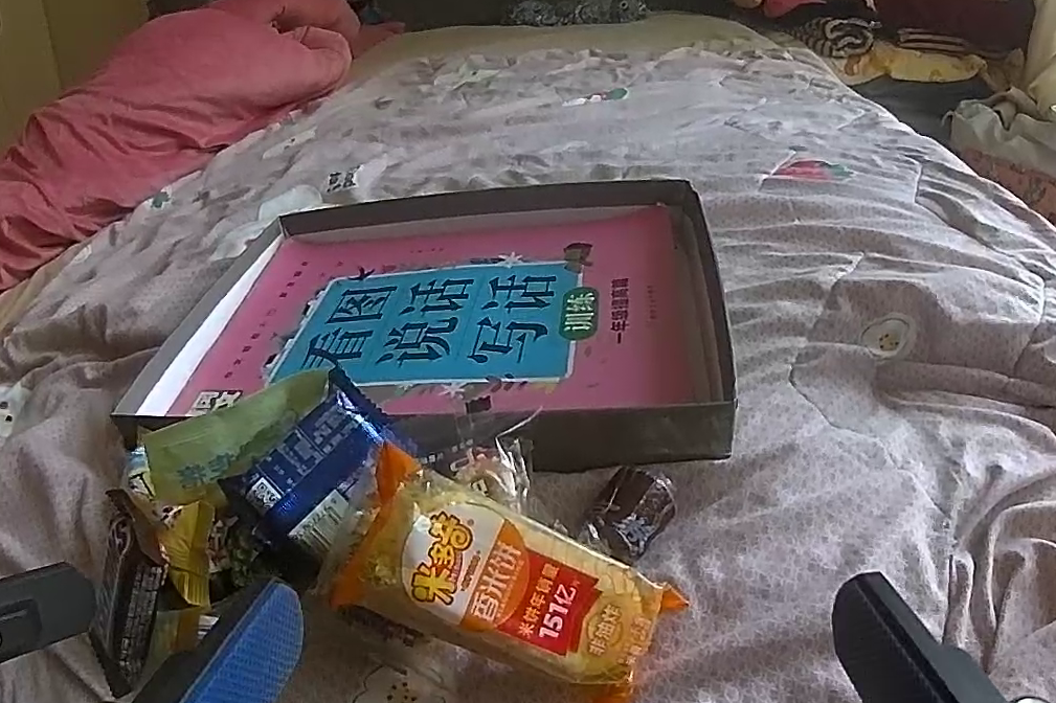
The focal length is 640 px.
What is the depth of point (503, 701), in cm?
19.1
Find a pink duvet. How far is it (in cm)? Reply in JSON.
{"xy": [88, 155], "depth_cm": 61.4}
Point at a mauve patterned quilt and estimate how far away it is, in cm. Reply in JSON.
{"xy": [946, 395], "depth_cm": 29.3}
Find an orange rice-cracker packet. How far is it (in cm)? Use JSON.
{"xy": [507, 589], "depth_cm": 17.6}
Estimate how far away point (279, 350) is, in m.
0.348
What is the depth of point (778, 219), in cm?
42.8
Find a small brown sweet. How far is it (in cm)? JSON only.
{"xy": [632, 511], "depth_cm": 22.6}
